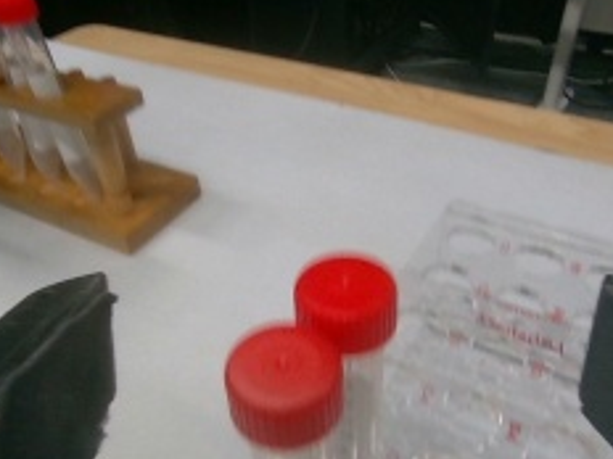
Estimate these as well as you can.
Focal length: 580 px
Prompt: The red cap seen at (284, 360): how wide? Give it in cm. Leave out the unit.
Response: 2.0

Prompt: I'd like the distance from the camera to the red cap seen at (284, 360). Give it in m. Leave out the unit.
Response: 0.101

